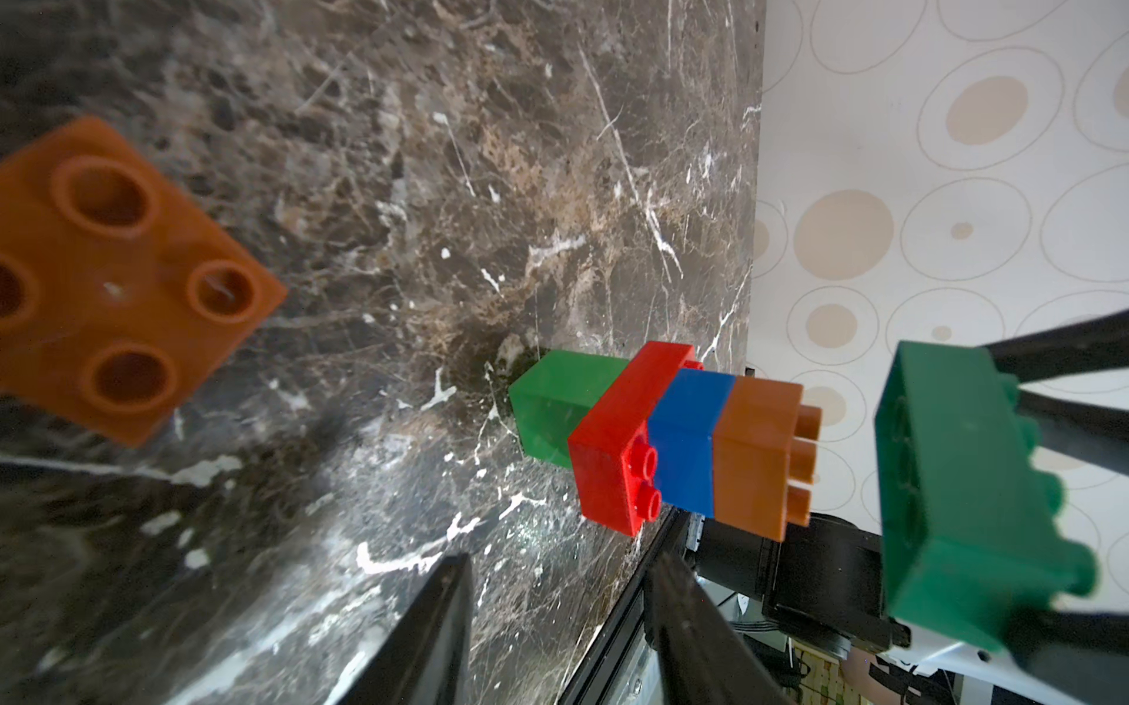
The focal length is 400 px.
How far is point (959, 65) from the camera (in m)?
0.415
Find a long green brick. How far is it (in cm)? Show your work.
Location: (562, 385)
Edges: (526, 453), (581, 353)
Size in pixels = √((581 - 526)² + (453 - 353)²) = 114 px
Physical size ≈ 4.5 cm
Distance = focal length × physical size / size in pixels = 400 × 4.5 / 114 = 15.8 cm
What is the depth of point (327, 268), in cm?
9.7
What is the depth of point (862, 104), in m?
0.465
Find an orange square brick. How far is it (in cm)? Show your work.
Location: (762, 459)
Edges: (713, 453), (814, 465)
Size in pixels = √((814 - 713)² + (465 - 453)²) = 102 px
Physical size ≈ 2.7 cm
Distance = focal length × physical size / size in pixels = 400 × 2.7 / 102 = 10.6 cm
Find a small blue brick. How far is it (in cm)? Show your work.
Location: (688, 412)
Edges: (648, 434), (712, 444)
Size in pixels = √((712 - 648)² + (444 - 434)²) = 65 px
Physical size ≈ 1.9 cm
Distance = focal length × physical size / size in pixels = 400 × 1.9 / 65 = 11.7 cm
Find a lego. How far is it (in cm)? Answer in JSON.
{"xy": [135, 295], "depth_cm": 5.7}
